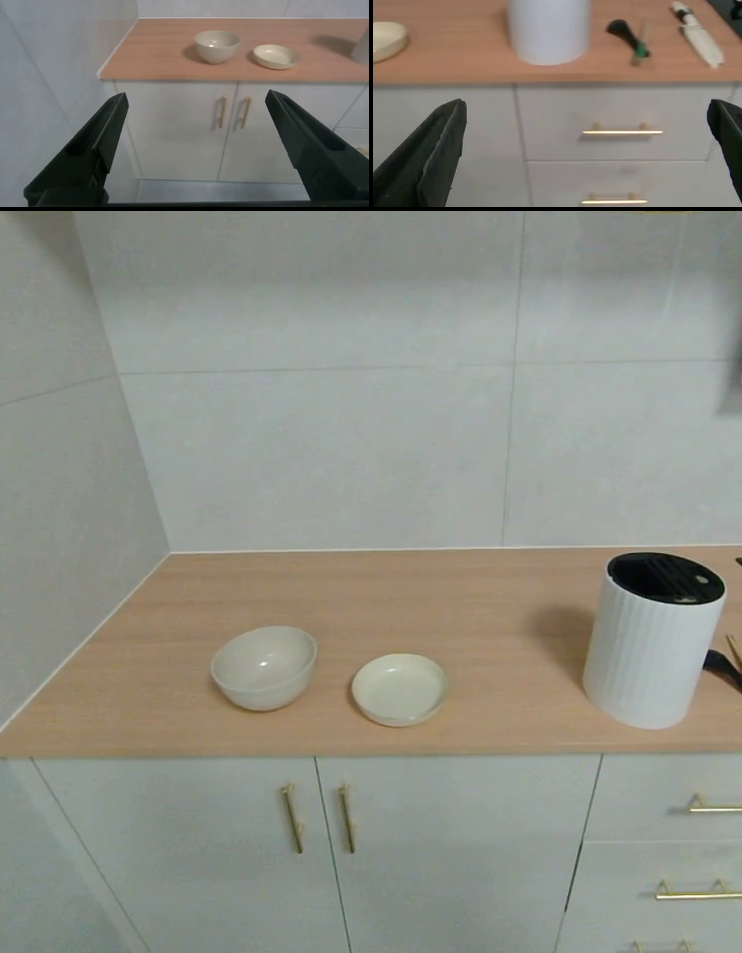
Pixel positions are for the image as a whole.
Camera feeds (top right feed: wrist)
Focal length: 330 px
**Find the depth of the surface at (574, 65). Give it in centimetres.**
53.6

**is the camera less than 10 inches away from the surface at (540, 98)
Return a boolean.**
false

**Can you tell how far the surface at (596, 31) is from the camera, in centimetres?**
63.5

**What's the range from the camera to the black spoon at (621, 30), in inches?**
23.8

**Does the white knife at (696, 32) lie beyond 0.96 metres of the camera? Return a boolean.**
false

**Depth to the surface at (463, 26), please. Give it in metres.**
0.683

